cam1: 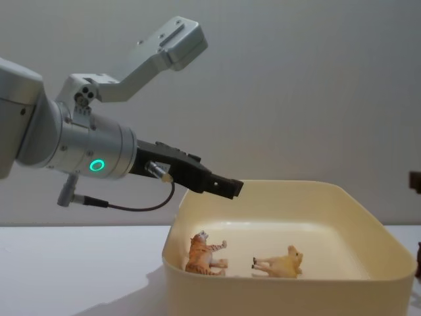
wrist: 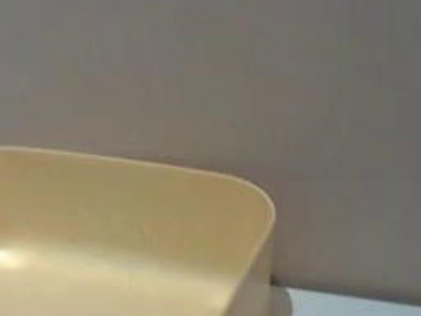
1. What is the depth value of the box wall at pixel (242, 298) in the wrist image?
0.316 m.
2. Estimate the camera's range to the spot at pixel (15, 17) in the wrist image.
0.411 m.
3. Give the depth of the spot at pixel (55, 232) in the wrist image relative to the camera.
0.465 m.
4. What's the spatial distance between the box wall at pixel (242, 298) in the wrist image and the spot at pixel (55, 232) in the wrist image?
0.195 m.
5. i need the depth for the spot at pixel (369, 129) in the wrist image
0.368 m.
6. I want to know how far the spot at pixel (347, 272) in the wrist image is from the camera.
0.419 m.
